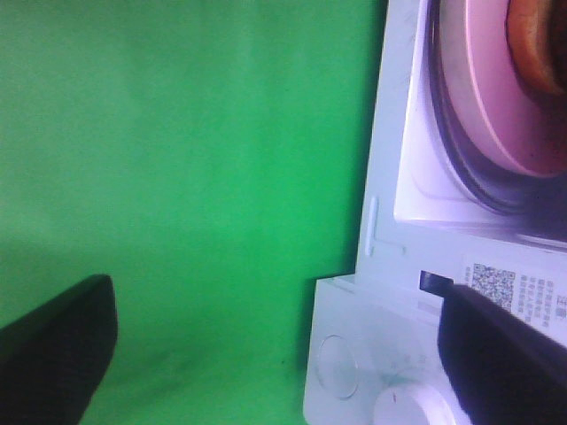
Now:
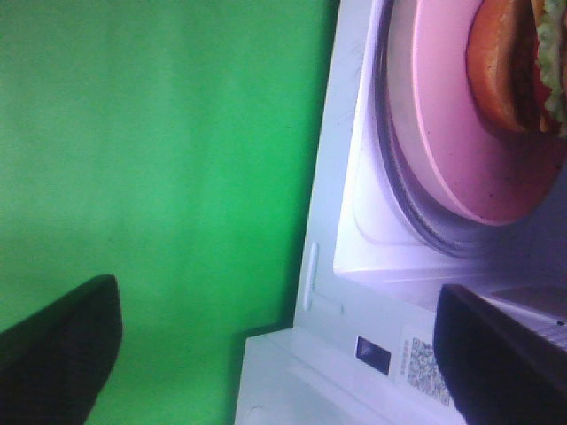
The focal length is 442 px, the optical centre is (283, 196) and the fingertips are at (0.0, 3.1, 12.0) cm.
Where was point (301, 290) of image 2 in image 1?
[362, 240]
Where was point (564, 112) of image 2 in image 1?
out of view
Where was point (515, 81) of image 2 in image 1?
[553, 44]
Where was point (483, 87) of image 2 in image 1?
[523, 51]
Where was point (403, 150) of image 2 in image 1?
[455, 108]
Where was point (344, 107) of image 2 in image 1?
[400, 72]
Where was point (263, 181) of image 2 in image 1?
[326, 143]
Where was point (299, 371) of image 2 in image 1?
[370, 298]
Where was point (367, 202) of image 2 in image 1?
[421, 158]
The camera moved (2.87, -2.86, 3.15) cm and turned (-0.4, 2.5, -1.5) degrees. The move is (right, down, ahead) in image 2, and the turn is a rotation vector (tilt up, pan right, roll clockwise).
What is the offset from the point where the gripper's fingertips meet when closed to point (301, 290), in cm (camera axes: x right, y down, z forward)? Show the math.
Same point in image 1: (362, 240)
Lens distortion: small
Corrected for the turn = (362, 240) rotated by (0.4, -2.5, 1.5) degrees = (341, 238)
Parallax in y = 238 - 290 = -52 px
Pixels from centre = 238 - 196 = 42 px
Depth = (focal length * move down - pixels from centre * move ahead) / parallax = (442 * (-2.86) - 42 * 3.15) / (-52) = (-1264.12 - 132.3) / (-52) = -1396.42 / (-52) = 26.9 cm
Right of the camera = (x - centre x) * depth / focal length = (301 - 283) * 26.9 / 442 = 1.1 cm
Down from the camera = (y - centre y) * depth / focal length = (290 - 196) * 26.9 / 442 = 5.7 cm
From the fingertips = (right, down, depth) - fingertips = (1.1, 5.7, 26.9) - (0.0, 3.1, 12.0) = (1.1, 2.6, 14.9) cm
Would closing now pinch that exact spot? no
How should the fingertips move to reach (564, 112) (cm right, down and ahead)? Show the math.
Same point in image 1: out of view, so can't triangulate
Depth by eye: about 27.9 cm
Right of the camera: about 17.5 cm
Down from the camera: about -5.2 cm
From the fingertips = (right, down, depth) - fingertips = (17.5, -5.2, 27.9) - (0.0, 3.1, 12.0) = (17.5, -8.3, 15.9) cm
Would closing now pinch that exact spot? no
